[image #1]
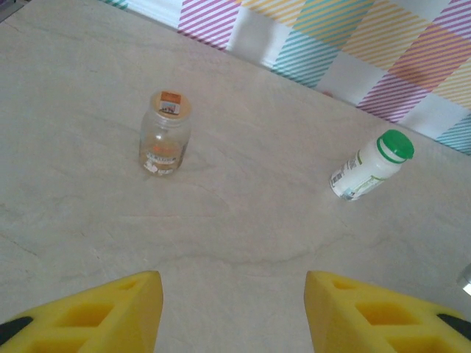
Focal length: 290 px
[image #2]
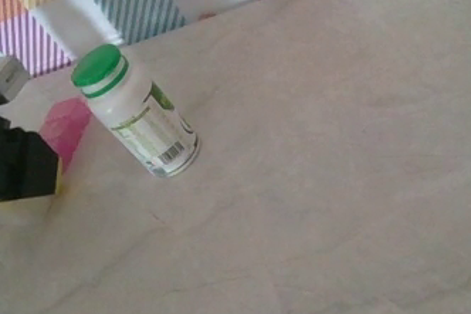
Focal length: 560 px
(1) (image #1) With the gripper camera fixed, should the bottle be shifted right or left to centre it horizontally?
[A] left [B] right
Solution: A
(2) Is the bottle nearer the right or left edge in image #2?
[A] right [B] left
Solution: B
